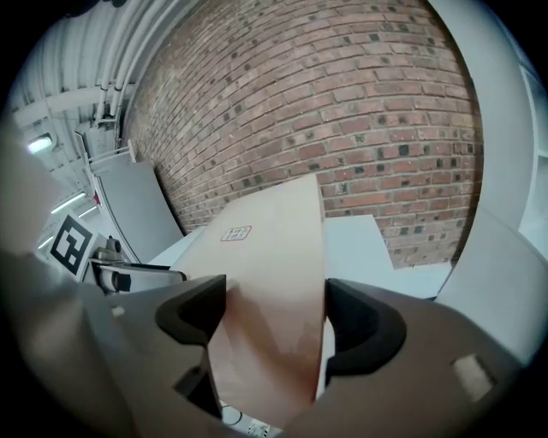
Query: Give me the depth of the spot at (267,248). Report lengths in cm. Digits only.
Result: 11
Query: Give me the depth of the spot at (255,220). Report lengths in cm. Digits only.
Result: 15
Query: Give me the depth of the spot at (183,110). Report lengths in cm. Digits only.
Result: 57
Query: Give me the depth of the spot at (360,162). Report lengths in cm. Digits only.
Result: 41
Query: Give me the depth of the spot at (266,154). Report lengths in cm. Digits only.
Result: 54
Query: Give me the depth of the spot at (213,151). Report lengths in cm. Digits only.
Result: 64
